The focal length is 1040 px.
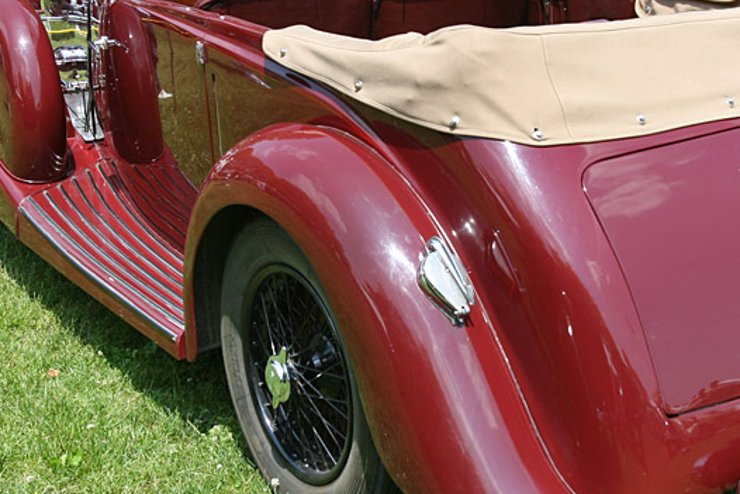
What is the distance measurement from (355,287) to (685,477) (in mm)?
860

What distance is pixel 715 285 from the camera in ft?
7.77

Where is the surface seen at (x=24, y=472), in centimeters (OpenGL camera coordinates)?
(-106, -69, -328)

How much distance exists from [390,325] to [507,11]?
2.39m

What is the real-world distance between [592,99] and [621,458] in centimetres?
83

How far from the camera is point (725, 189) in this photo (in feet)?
8.09

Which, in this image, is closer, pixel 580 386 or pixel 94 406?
pixel 580 386

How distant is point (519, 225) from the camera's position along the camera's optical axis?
233cm

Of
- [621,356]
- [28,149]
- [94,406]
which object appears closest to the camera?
[621,356]

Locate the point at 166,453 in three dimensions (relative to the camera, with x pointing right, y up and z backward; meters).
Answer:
(-0.64, -0.65, -3.33)

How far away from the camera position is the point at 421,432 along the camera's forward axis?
2.34m

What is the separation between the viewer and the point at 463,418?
7.58 ft

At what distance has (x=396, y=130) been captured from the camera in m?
2.60

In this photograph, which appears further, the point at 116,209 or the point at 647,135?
the point at 116,209

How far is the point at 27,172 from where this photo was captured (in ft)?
14.2

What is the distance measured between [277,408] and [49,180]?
1.87 metres

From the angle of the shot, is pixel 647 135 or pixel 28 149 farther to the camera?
pixel 28 149

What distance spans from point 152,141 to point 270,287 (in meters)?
1.43

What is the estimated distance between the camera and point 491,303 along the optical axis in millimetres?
2429

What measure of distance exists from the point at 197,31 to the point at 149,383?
126 cm

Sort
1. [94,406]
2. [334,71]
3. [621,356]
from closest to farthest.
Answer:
[621,356], [334,71], [94,406]

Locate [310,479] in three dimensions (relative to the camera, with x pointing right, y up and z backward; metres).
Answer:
(-0.16, -0.64, -2.90)

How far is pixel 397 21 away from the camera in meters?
4.34
